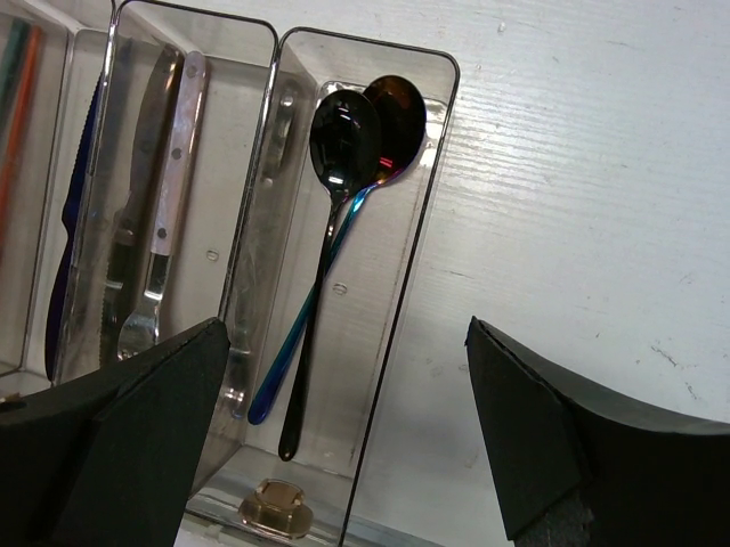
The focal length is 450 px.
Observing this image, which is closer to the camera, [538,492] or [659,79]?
[538,492]

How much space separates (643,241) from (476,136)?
101mm

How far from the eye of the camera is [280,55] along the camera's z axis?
189mm

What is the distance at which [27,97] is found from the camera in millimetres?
275

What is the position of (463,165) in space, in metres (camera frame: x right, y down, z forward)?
(0.052, -0.061, 0.238)

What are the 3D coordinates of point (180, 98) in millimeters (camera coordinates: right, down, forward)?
(-104, -103, 250)

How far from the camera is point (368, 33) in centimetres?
24.0

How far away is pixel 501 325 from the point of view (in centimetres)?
24.2

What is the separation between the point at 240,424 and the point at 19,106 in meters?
0.241

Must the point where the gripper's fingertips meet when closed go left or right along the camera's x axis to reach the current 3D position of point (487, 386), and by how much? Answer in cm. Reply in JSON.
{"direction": "right", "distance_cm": 4.1}

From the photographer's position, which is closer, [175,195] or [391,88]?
[391,88]

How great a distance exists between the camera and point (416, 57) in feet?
0.605

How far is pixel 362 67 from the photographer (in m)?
0.211

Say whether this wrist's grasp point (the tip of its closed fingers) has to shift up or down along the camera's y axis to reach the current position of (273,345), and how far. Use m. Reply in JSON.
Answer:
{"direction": "down", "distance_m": 0.022}

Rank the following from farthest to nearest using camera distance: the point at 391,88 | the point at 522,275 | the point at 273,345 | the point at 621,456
1. the point at 273,345
2. the point at 522,275
3. the point at 391,88
4. the point at 621,456

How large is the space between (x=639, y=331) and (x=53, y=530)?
25.0cm

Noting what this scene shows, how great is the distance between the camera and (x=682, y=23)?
0.705 ft

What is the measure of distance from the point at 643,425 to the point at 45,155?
1.108 feet

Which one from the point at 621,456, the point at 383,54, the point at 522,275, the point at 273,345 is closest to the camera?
the point at 621,456

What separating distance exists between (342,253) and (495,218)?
0.280 ft

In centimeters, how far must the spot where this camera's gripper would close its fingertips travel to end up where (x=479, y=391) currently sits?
4.7

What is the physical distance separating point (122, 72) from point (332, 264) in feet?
0.465

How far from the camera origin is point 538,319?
0.782ft

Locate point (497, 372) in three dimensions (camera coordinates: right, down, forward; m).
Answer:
(0.035, 0.024, 0.117)

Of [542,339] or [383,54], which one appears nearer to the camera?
[383,54]

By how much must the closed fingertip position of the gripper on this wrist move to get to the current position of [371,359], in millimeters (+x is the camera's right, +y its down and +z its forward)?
(10, 29, 106)

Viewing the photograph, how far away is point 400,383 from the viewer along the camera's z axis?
254 millimetres
